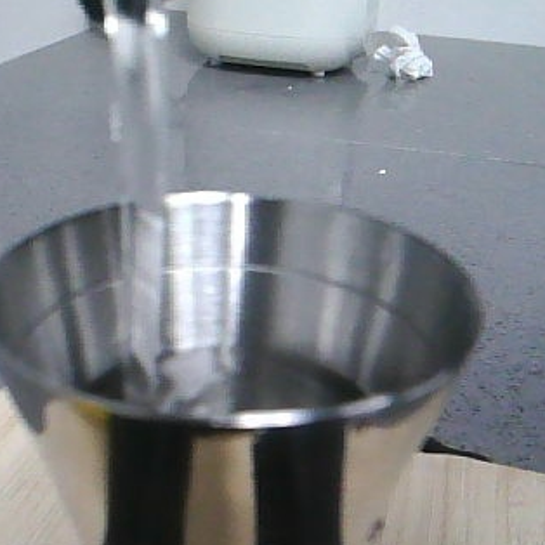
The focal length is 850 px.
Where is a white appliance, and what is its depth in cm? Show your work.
Position in the image: (273, 19)
Edges: (188, 23), (372, 23)
Size in the image = 372 - 188 = 184 px
Real size ≈ 20.9 cm
Distance = focal length · real size / size in the image = 850 · 20.9 / 184 = 96.5 cm
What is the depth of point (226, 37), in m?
0.954
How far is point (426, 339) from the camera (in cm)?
9.0
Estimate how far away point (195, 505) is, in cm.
7.0
